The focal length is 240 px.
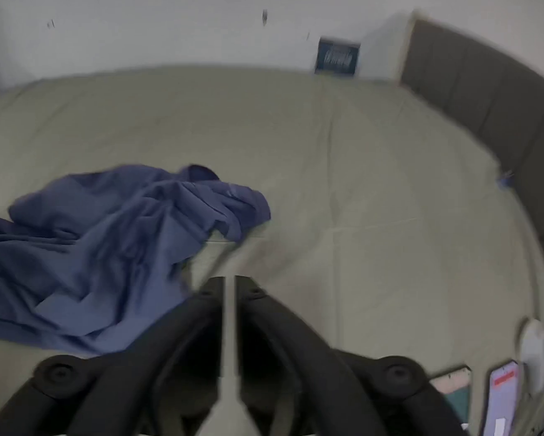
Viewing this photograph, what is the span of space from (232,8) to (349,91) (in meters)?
0.53

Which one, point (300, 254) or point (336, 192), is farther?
point (336, 192)

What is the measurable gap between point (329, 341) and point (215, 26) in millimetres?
956

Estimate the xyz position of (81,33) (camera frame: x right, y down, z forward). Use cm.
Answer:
(-76.4, -74.5, 53.3)

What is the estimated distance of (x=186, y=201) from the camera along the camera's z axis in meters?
0.22

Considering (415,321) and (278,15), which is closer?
(415,321)

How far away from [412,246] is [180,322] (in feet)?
0.97

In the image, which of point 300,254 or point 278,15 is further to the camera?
point 278,15

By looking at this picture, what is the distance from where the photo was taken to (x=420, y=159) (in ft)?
1.30

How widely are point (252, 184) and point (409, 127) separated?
1.372 feet

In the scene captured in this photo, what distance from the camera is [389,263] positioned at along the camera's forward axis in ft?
0.86

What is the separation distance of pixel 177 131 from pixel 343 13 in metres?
0.81

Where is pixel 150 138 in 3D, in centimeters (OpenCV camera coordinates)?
(-20.2, -13.0, 34.0)

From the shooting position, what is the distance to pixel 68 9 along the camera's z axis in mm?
424

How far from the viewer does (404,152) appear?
1.313 ft

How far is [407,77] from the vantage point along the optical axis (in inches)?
27.08

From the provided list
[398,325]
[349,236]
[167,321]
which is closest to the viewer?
[167,321]

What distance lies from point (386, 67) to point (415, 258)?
0.92 meters

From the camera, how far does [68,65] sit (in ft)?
2.05

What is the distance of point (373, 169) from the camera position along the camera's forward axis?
35.9 cm

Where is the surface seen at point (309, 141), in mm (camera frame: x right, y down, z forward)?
(66, -127, 384)

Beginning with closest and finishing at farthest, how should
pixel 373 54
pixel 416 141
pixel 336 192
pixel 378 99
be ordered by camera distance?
pixel 336 192 → pixel 416 141 → pixel 378 99 → pixel 373 54

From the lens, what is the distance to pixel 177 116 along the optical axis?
1.276 ft
